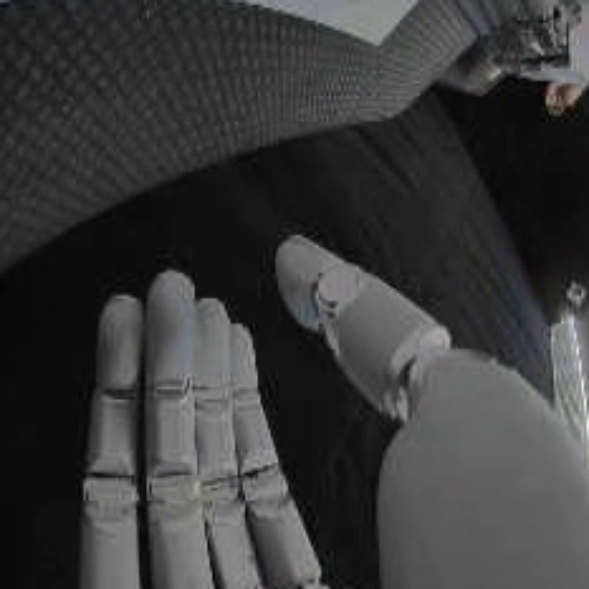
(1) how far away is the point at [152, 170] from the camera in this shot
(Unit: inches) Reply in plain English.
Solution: Looking through the camera, the point at [152, 170] is about 9.4 in away.
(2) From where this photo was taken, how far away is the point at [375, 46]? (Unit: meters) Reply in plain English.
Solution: The z-distance from the camera to the point at [375, 46] is 0.347 m.
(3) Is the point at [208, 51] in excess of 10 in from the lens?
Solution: No
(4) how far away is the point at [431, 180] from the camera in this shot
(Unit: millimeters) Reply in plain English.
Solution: Seen from the camera, the point at [431, 180] lies at a depth of 1645 mm.
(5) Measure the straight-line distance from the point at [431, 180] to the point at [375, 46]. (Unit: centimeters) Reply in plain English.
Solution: distance from the point at [431, 180] to the point at [375, 46] is roughly 145.3 cm
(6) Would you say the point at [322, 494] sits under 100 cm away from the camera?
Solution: Yes
